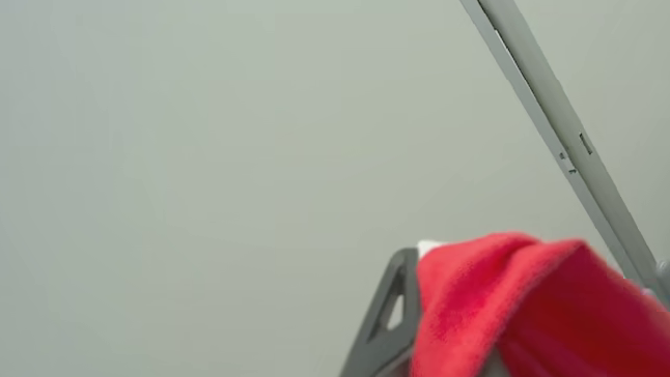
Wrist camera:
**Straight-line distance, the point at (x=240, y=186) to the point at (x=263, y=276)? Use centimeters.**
9 cm

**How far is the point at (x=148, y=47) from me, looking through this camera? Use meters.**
0.48 m

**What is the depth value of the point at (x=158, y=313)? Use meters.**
0.45 m

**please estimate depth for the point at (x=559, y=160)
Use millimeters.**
695 mm

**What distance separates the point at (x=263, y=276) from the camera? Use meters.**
0.50 m

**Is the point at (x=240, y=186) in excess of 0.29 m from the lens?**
yes

